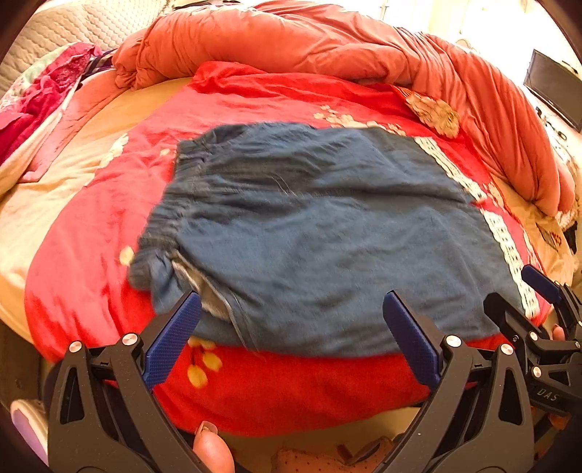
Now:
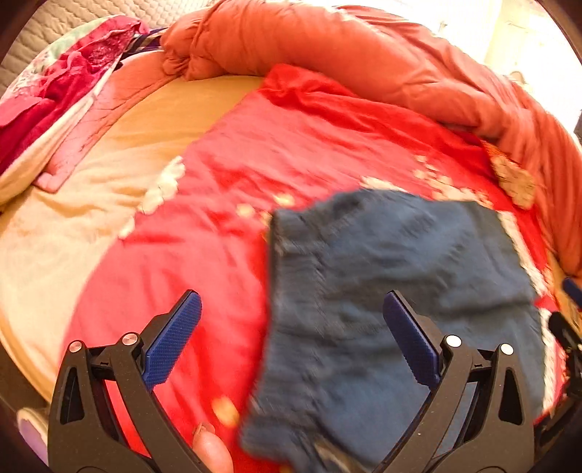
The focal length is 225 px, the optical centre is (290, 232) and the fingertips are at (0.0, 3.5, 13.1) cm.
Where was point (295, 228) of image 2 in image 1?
[189, 147]
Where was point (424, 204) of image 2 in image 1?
[308, 127]
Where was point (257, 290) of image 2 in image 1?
[163, 187]
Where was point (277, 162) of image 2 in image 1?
[191, 122]
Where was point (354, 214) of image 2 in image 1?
[239, 137]
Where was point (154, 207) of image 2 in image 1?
[107, 163]
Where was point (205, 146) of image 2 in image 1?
[143, 124]
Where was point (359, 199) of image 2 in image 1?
[245, 129]
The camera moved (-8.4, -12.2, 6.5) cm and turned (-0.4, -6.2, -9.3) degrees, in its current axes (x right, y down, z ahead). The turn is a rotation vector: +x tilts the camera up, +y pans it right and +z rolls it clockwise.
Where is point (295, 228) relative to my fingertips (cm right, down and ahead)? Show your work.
Same point in image 1: (189, 147)
Lens distortion: too large to triangulate
Estimated depth ~ 19.4 cm
Right of the camera = (x - centre x) * depth / focal length = (295 - 290) * 19.4 / 225 = 0.4 cm
Down from the camera = (y - centre y) * depth / focal length = (228 - 232) * 19.4 / 225 = -0.3 cm
From the fingertips = (right, down, depth) - fingertips = (0.4, -0.3, 19.4) - (0.0, 3.5, 13.1) = (0.4, -3.8, 6.3) cm
Between the fingers? no
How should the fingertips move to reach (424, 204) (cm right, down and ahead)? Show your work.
Same point in image 1: (308, 127)
Lens distortion: too large to triangulate
Estimated depth ~ 25.6 cm
Right of the camera ~ 17.7 cm
Down from the camera ~ -3.7 cm
From the fingertips = (right, down, depth) - fingertips = (17.7, -3.7, 25.6) - (0.0, 3.5, 13.1) = (17.7, -7.2, 12.5) cm
Between the fingers? no
